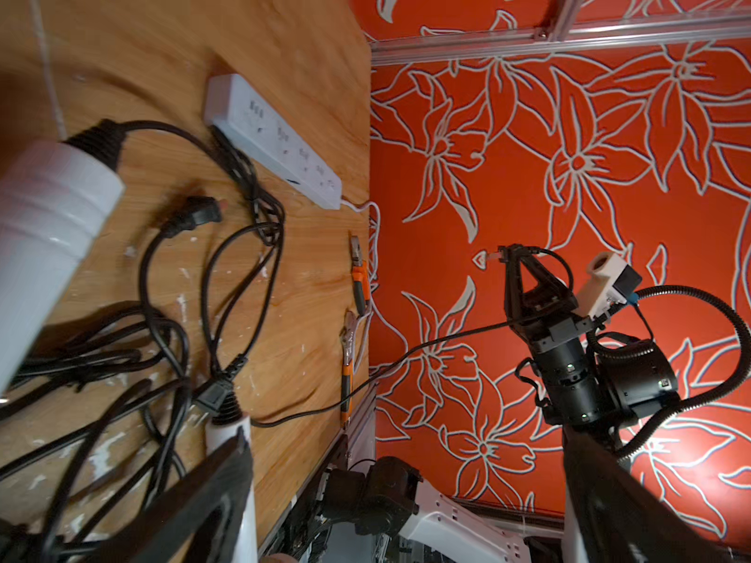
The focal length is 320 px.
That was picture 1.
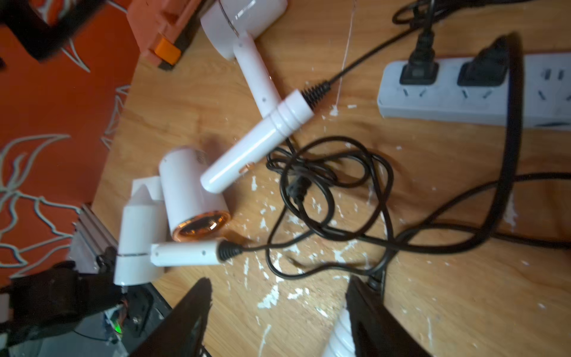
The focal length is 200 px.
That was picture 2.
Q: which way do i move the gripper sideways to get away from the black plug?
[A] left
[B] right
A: A
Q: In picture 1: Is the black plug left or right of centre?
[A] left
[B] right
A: A
